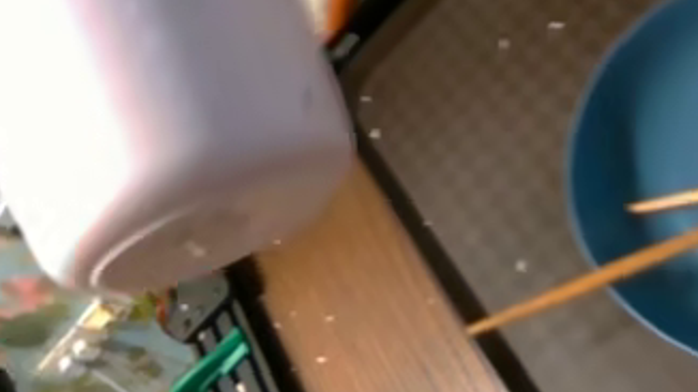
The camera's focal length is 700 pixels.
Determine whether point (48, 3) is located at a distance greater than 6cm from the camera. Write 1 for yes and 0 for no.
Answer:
1
